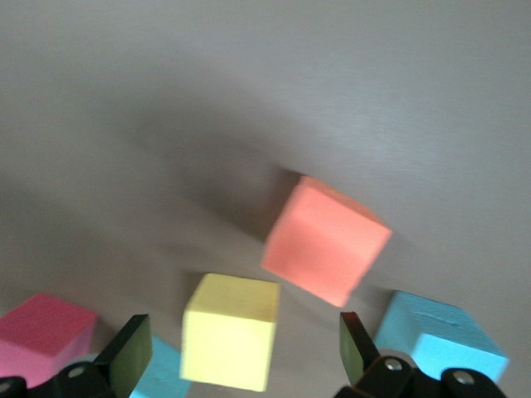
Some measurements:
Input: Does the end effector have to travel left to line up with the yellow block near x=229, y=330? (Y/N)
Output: Y
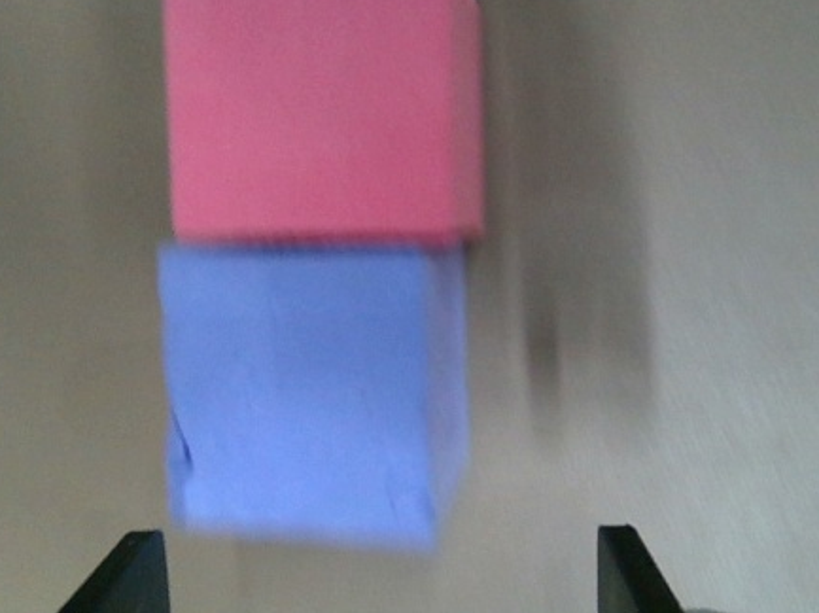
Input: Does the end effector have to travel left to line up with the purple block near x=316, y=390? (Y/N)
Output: Y
